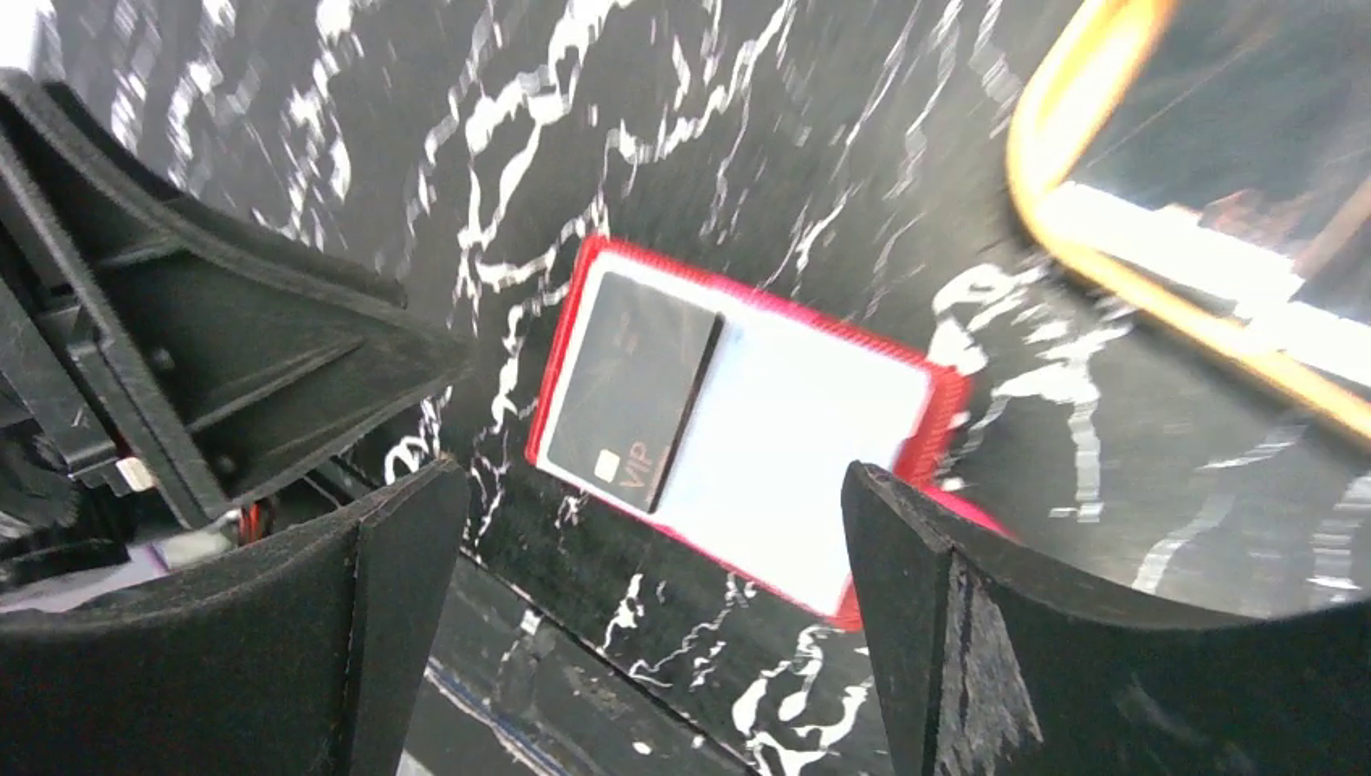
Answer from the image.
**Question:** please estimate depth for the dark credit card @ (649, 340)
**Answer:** Somewhere near 0.271 m.

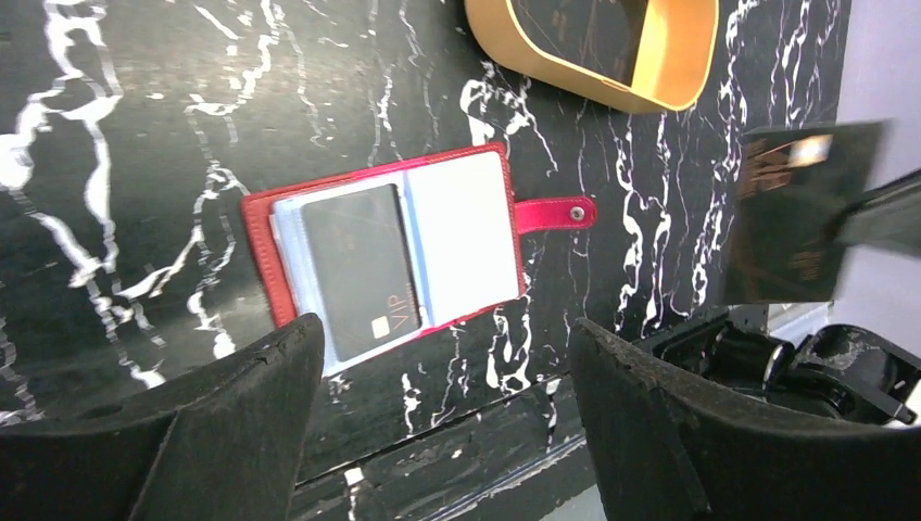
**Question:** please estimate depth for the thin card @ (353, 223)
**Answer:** Somewhere near 0.239 m.

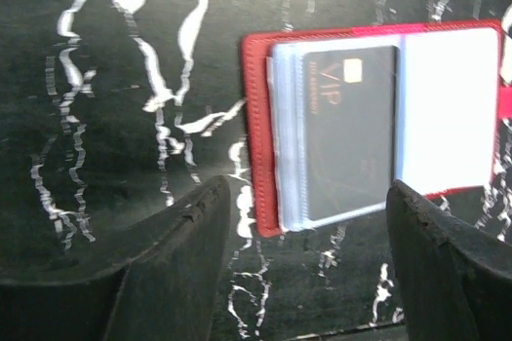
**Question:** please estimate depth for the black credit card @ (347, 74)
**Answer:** Somewhere near 0.204 m.

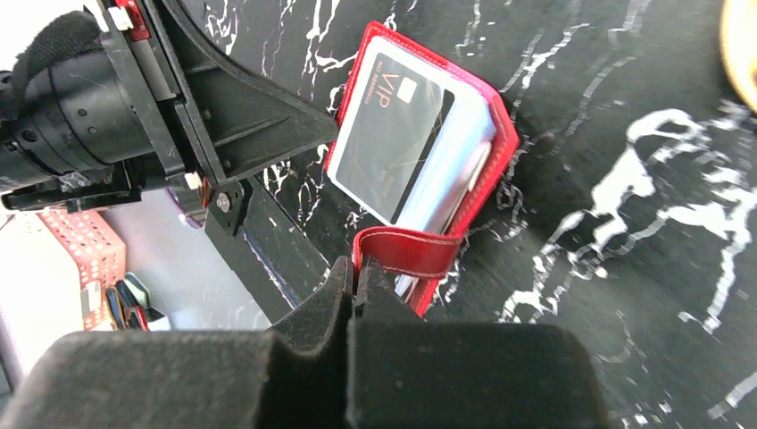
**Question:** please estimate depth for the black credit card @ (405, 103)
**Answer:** Somewhere near 0.208 m.

